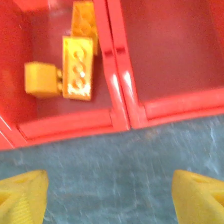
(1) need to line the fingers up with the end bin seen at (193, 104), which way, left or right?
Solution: right
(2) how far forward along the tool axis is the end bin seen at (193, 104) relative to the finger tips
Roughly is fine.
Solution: 9 cm
